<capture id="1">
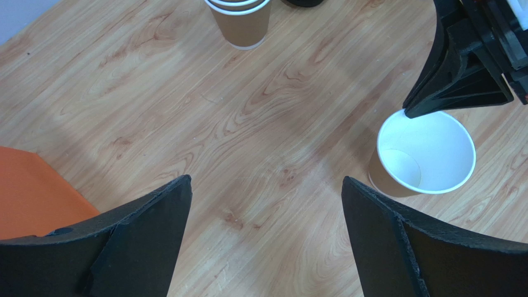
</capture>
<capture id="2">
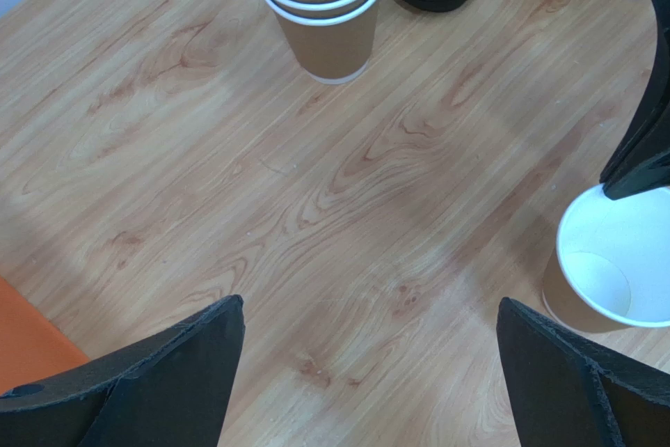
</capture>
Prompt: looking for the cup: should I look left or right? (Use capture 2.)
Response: right

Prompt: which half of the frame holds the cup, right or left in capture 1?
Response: right

